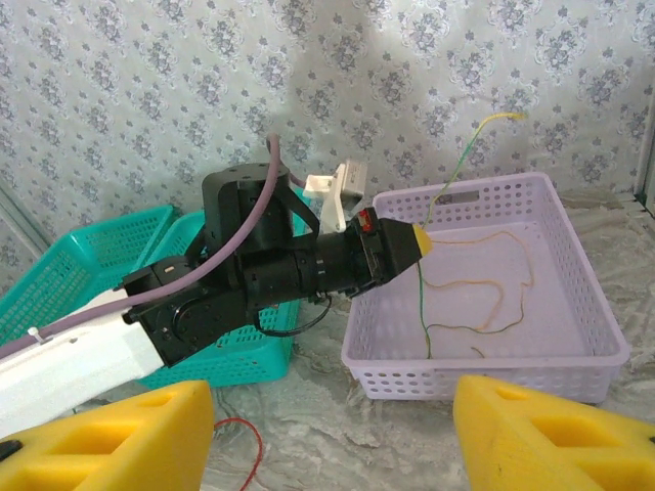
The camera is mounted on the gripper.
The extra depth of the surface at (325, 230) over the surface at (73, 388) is 123 mm.
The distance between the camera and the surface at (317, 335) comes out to 555 mm.
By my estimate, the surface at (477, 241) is 614 mm from the camera.
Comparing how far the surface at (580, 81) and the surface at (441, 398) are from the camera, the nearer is the surface at (441, 398).
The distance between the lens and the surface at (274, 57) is 606 mm.
